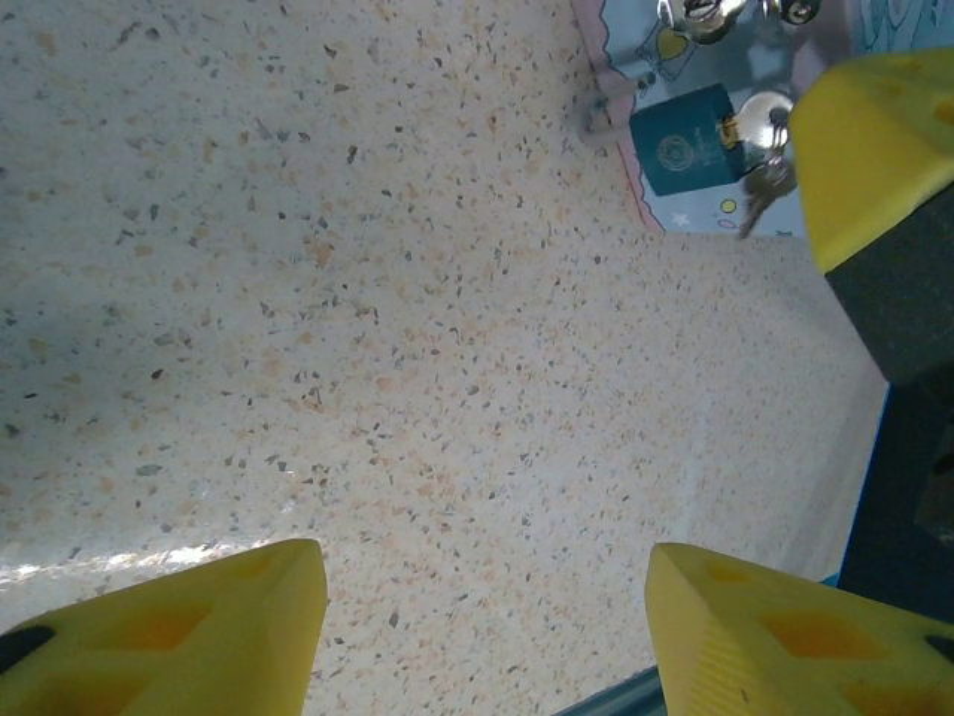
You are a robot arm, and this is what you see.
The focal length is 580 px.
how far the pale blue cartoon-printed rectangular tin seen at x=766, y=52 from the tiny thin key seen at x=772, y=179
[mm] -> 33 mm
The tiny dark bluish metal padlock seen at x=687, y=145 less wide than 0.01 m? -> no
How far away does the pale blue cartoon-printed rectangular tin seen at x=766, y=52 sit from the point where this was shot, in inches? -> 6.0 in
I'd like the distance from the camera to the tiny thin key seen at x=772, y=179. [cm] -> 16.3 cm
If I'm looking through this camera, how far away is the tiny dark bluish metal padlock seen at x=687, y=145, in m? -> 0.156 m
